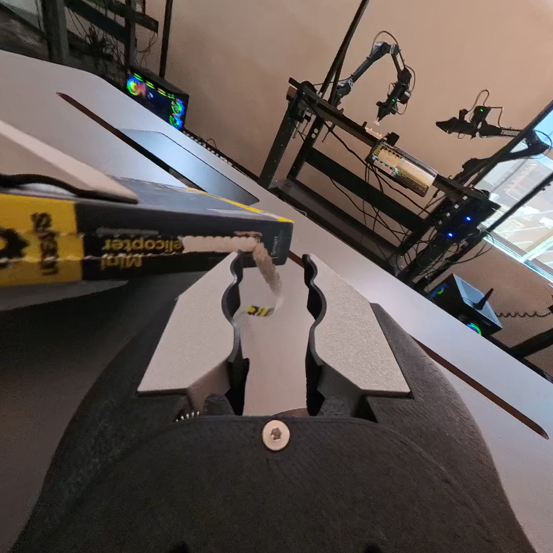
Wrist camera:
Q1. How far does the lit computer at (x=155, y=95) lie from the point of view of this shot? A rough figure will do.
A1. Looks like 202 cm.

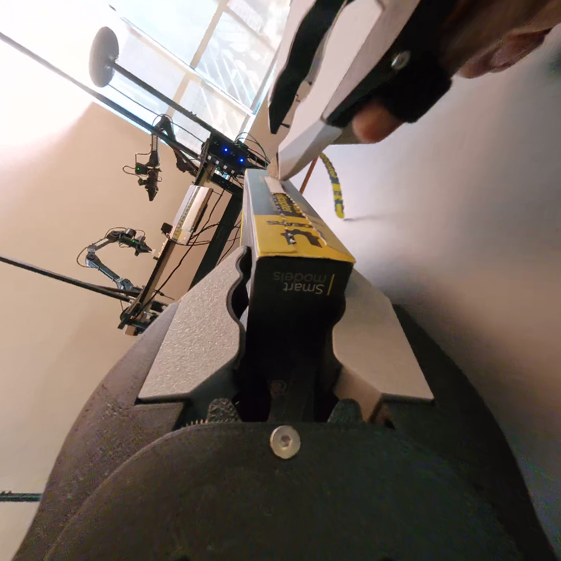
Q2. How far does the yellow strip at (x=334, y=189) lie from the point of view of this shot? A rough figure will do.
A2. Looks like 25 cm.

